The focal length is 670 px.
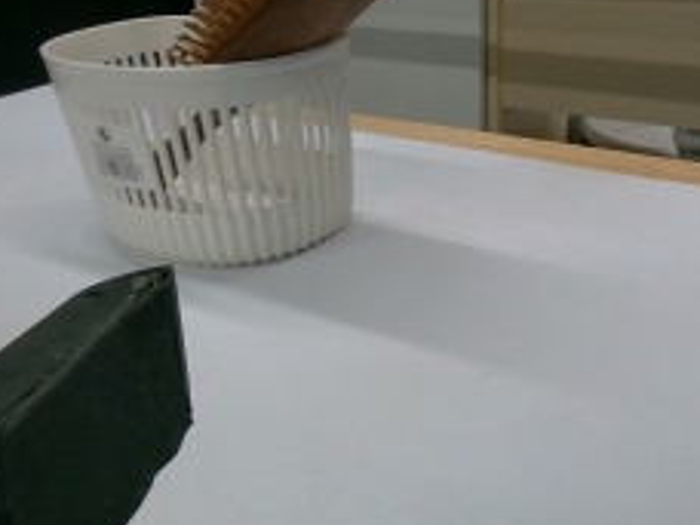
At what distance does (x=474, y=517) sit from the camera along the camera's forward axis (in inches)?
7.66

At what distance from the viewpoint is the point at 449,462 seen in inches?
8.45

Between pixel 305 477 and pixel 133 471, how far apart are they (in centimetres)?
14.0

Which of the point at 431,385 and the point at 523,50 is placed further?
the point at 523,50

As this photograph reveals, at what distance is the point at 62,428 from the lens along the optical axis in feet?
0.234

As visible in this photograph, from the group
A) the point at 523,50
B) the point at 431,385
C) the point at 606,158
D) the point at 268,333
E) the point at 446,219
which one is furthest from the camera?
the point at 523,50

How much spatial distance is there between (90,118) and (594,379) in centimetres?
25.0

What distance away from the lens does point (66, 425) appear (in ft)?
0.235

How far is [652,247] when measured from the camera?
32.2 centimetres

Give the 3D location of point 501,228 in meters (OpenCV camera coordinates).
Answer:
(0.083, -0.018, 0.356)

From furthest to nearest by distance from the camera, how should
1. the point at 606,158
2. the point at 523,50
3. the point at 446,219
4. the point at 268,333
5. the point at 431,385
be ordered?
1. the point at 523,50
2. the point at 606,158
3. the point at 446,219
4. the point at 268,333
5. the point at 431,385

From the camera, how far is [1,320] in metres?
0.320

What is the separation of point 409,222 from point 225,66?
134 millimetres

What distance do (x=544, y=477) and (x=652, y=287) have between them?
129 mm

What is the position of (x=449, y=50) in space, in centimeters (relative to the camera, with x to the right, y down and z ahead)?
(23.5, -49.3, 152.4)

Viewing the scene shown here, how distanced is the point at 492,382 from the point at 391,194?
185 mm

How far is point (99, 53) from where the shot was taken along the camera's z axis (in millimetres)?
394

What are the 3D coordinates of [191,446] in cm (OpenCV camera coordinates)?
(-5.2, 6.2, 23.5)

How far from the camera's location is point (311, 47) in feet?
1.035

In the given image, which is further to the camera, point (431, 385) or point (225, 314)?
point (225, 314)

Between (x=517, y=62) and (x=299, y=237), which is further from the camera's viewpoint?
(x=517, y=62)

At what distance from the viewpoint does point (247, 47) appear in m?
0.290

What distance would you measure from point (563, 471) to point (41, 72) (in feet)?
5.319
